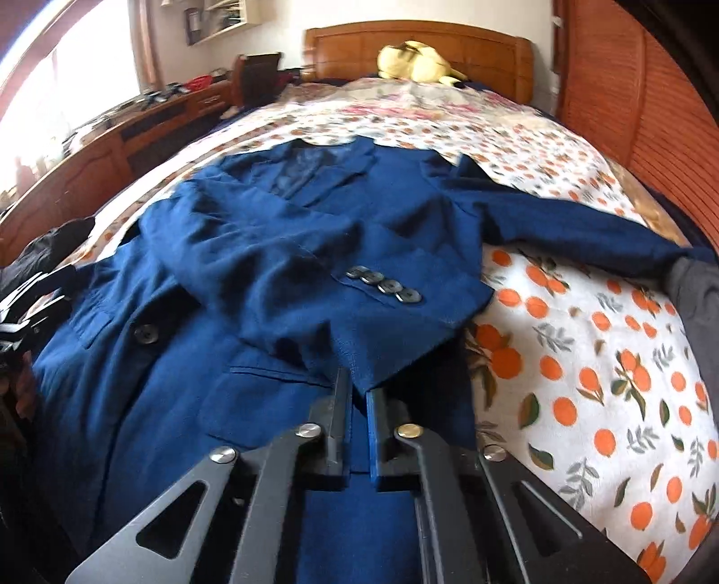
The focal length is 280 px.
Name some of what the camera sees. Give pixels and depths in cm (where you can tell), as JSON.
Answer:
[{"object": "folded sleeve cuff", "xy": [382, 288]}, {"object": "orange-print bedspread", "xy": [584, 360], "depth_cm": 16.8}]

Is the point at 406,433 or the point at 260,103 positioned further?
the point at 260,103

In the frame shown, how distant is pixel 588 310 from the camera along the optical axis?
19.7cm

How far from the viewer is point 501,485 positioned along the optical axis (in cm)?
5.1

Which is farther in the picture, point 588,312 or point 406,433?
point 588,312

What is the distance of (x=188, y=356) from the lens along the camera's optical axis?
0.550ft

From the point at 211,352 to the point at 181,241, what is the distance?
116mm

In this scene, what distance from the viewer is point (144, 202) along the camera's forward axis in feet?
1.25

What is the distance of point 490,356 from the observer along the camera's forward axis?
17.0 centimetres

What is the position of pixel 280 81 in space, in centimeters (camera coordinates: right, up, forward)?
(-45.3, 131.8, 118.0)

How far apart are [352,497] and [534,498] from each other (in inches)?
3.61

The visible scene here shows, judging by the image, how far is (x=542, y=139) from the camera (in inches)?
20.23

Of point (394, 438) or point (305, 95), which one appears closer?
point (394, 438)

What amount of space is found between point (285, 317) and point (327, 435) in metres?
0.09

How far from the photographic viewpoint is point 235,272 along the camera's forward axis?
178 millimetres

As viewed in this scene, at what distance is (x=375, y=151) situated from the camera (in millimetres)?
397

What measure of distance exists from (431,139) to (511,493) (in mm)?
637

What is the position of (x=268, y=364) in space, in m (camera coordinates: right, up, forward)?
(-0.055, -0.035, 0.162)
